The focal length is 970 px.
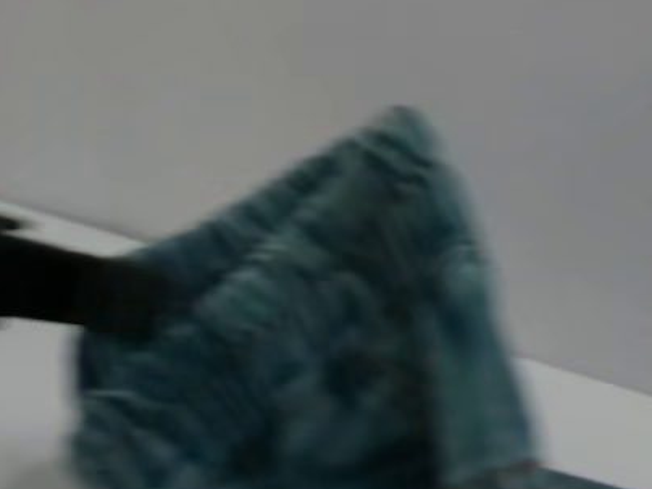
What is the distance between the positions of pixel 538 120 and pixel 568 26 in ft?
0.129

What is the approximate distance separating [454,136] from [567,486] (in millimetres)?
152

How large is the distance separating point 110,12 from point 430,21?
7.80 inches

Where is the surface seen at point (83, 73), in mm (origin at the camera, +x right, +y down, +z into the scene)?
(-137, -97, 554)

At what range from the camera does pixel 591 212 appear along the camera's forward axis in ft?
1.282

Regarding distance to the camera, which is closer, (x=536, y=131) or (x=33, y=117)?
(x=536, y=131)

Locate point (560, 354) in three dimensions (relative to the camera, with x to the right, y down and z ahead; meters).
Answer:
(0.102, 0.048, 0.424)

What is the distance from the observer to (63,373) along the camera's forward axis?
0.444 meters

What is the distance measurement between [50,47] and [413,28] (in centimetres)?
24.7

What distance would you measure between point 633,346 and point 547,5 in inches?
5.56

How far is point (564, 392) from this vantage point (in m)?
0.410

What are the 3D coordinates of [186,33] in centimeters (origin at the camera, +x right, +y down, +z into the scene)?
(-7.0, -10.6, 49.3)

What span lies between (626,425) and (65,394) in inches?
9.31

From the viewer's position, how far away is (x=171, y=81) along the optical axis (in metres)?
0.514

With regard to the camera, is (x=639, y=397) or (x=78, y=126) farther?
(x=78, y=126)

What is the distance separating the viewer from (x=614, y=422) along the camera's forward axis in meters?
0.388

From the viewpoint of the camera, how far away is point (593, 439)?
379 mm

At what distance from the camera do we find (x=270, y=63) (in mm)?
467

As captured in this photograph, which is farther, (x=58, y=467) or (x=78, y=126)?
(x=78, y=126)

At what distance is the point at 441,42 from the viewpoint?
40.4cm

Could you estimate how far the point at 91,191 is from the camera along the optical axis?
59.3 centimetres
